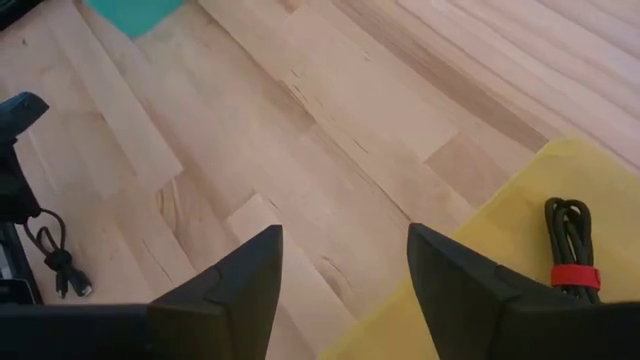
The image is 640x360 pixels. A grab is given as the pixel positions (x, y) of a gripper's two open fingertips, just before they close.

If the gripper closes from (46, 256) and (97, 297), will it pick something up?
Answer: Yes

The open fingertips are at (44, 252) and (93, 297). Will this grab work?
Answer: Yes

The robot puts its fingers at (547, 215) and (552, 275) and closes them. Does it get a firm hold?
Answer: No

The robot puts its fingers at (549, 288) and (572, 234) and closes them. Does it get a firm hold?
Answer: No

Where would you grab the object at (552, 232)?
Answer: [[528, 243], [597, 251]]

